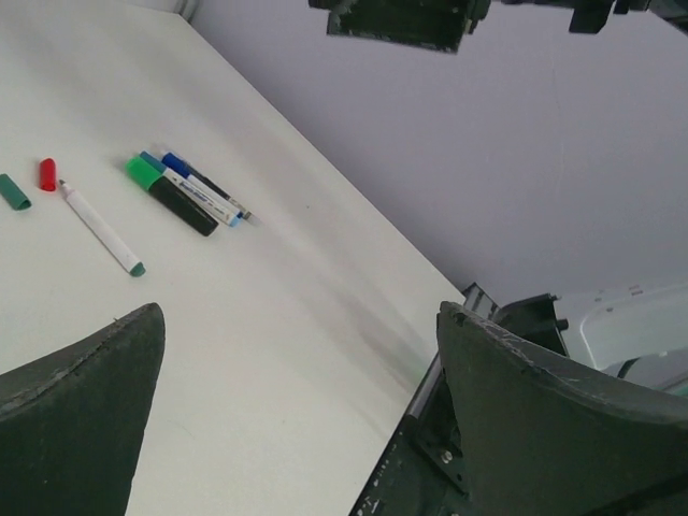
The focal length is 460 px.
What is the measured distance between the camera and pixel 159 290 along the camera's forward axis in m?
0.370

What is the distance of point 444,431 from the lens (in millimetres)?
466

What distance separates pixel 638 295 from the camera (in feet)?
1.353

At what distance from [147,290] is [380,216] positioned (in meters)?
0.451

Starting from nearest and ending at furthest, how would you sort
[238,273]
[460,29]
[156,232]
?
[460,29], [156,232], [238,273]

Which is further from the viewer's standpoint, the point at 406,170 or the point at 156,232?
the point at 406,170

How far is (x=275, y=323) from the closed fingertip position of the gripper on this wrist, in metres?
0.292

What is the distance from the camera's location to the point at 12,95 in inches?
16.15

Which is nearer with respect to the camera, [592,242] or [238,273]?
[238,273]

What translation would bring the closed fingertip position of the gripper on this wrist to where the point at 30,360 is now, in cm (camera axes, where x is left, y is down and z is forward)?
(18.2, 4.6, 12.2)

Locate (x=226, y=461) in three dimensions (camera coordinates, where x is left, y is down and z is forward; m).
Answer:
(0.081, 0.140, 0.311)

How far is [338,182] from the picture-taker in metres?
0.734

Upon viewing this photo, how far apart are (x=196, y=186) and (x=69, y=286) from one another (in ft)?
0.637

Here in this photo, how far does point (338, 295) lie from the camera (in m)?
0.528

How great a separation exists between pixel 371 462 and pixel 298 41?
680mm

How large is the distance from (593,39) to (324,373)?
1.846 ft

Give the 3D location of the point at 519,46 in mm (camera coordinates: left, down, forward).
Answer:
(-244, -296, 666)

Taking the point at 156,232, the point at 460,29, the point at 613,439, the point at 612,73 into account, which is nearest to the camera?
the point at 613,439

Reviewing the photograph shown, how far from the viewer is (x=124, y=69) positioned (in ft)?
1.858

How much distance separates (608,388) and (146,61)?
682 millimetres

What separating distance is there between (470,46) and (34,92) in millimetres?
572

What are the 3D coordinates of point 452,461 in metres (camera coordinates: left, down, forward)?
(-0.101, 0.193, 0.444)

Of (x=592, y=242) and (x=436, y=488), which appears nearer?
(x=436, y=488)

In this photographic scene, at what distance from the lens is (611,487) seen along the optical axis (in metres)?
0.069

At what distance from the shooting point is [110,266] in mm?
355

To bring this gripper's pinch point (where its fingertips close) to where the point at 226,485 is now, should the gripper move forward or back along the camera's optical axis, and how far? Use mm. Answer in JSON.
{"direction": "forward", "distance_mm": 151}

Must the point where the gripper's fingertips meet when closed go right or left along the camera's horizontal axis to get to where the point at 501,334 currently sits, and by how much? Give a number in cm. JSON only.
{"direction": "right", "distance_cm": 5.3}
